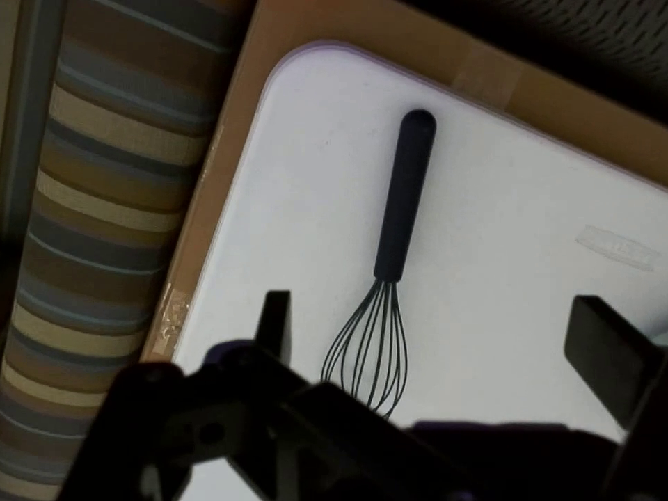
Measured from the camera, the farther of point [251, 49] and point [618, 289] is point [618, 289].
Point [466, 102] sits 0.357 m from the camera.
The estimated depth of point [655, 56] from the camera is 0.358 m.
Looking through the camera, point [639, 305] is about 0.437 m away.
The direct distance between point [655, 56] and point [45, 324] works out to 0.553 m.
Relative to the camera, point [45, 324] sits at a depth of 0.483 m.
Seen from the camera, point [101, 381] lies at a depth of 0.514 m.
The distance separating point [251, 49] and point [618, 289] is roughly 0.355 m.
